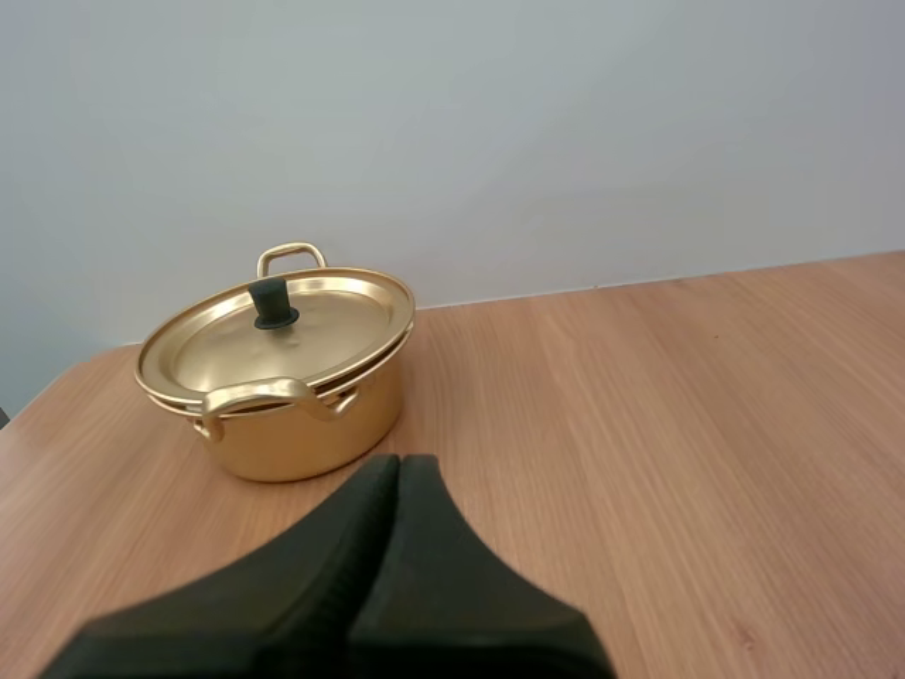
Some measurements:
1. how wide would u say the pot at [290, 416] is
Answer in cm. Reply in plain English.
The physical width of the pot at [290, 416] comes out to 15.4 cm.
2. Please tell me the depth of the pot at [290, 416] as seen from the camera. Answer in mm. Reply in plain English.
The z-distance from the camera to the pot at [290, 416] is 289 mm.
